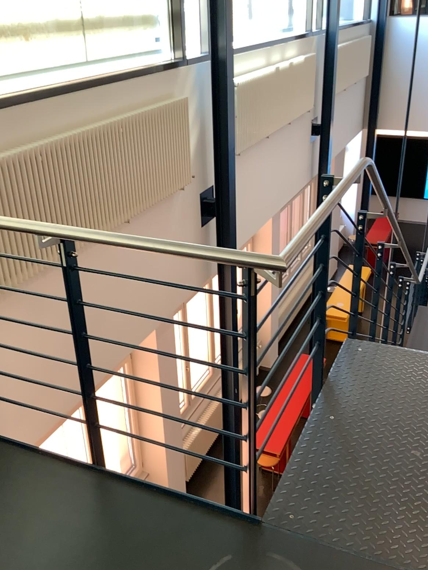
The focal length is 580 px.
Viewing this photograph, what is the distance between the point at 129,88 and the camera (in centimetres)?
436

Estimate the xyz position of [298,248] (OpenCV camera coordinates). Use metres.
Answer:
(0.24, -0.10, 1.67)

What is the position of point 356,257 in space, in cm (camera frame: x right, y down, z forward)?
(84, -17, 343)

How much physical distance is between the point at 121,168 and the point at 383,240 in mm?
1931

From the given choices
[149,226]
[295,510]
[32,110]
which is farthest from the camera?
[149,226]

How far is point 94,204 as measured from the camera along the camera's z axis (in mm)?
3961

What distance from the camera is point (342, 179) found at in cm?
231

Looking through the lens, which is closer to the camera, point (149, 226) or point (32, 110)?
point (32, 110)

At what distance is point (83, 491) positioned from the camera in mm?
2134

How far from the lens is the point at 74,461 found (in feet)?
7.45

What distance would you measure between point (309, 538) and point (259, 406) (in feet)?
1.49

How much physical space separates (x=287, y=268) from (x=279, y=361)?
57 cm

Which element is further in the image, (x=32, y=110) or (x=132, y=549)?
(x=32, y=110)

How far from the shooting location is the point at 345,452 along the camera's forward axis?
2269 millimetres

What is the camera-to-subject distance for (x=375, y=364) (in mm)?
2804

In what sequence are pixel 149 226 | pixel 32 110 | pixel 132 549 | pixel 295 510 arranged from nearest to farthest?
pixel 132 549, pixel 295 510, pixel 32 110, pixel 149 226

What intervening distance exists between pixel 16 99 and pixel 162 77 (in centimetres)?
161

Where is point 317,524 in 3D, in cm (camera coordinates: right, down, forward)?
(35, 81, 196)

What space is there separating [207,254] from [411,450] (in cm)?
126

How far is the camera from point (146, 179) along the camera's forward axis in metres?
4.58

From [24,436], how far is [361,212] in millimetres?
2359

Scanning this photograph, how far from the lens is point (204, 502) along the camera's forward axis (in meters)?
2.09

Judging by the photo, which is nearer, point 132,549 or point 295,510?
point 132,549
